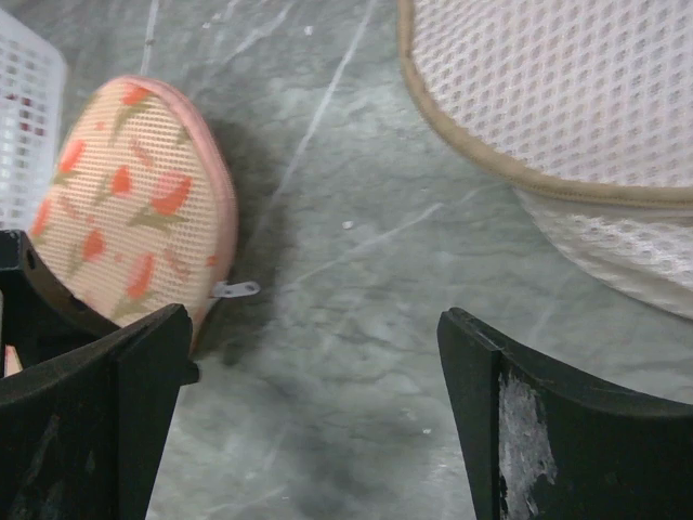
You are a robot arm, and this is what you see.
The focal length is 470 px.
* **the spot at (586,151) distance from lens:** 12.7 centimeters
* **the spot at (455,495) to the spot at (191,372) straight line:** 15.2 centimeters
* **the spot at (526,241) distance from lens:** 17.2 centimeters
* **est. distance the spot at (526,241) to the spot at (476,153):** 4.8 centimeters
